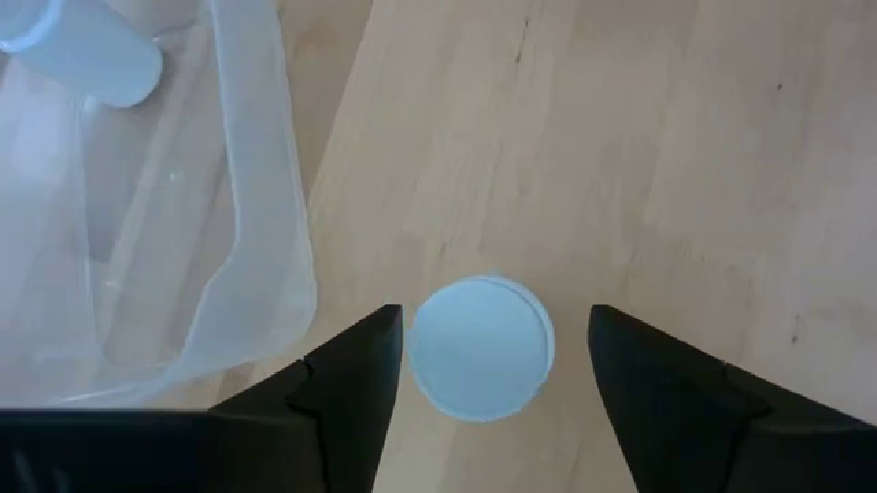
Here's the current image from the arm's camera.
Q: If you stood behind the camera looking the way it points, which hand would be on the side of the bottle at (71, 39): right or left?
A: left
Q: If air were blown at the bottle at (71, 39) from the photo's middle outward, which way would the bottle at (71, 39) be pushed, right or left?
A: left
